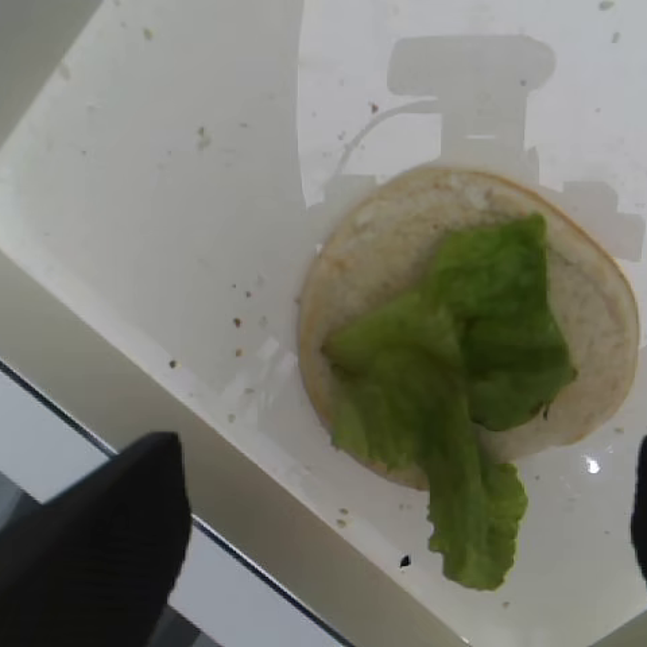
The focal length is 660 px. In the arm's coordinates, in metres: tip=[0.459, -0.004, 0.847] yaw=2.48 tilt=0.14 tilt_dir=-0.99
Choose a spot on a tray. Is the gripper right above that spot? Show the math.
Tray: at (167, 175)
Where the gripper would land: (432, 387)
Error right in the image ≈ -0.076 m
Error up in the image ≈ 0.044 m
Image right, in the arm's axes = (cos(yaw), sin(yaw)) = (cos(2.48), sin(2.48)) = (-0.789, 0.614)
Image up, in the arm's axes = (-sin(yaw), cos(yaw)) = (-0.614, -0.789)
Move = error right × image right + error up × image up = -0.076 × (-0.789, 0.614) + 0.044 × (-0.614, -0.789) = (0.033, -0.081) m
Target = tip + move = (0.459, -0.004) + (0.033, -0.081) = (0.492, -0.085) m
Length of the move = √(0.033² + (-0.081)²) = 0.087 m
Lined up (within 0.02 m)? 0.087 ≥ 0.02, so no
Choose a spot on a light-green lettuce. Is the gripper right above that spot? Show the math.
Light-green lettuce: at (448, 351)
Where the gripper would land: (432, 387)
Error right in the image ≈ 0.004 m
Error up in the image ≈ 0.009 m
Image right, in the arm's axes = (cos(yaw), sin(yaw)) = (cos(2.48), sin(2.48)) = (-0.789, 0.614)
Image up, in the arm's axes = (-sin(yaw), cos(yaw)) = (-0.614, -0.789)
Move = error right × image right + error up × image up = 0.004 × (-0.789, 0.614) + 0.009 × (-0.614, -0.789) = (-0.009, -0.005) m
Target = tip + move = (0.459, -0.004) + (-0.009, -0.005) = (0.450, -0.009) m
Length of the move = √((-0.009)² + (-0.005)²) = 0.010 m
Lined up (within 0.02 m)? 0.010 < 0.02, so yes
